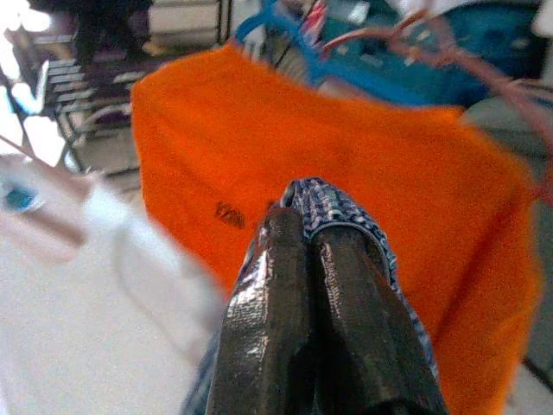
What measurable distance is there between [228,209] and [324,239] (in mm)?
270

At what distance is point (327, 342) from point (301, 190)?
4.7 cm

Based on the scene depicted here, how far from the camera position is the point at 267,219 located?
85 mm

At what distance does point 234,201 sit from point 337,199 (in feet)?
0.818

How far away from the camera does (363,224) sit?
78 millimetres

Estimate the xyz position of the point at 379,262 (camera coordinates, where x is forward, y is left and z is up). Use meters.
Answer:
(0.078, -0.022, -0.012)

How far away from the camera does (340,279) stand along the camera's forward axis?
64mm

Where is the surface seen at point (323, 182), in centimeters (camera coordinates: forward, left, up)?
(9.9, -1.2, 0.7)

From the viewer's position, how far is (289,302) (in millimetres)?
61

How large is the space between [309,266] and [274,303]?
0.043 ft

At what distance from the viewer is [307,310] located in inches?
2.43

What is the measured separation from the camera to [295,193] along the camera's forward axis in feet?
0.328

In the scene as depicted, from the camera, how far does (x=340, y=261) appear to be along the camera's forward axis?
67 mm

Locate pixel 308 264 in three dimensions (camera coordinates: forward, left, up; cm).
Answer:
(7.1, -0.6, -1.2)

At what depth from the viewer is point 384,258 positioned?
0.258 ft

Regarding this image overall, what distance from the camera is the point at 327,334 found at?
6.1 cm
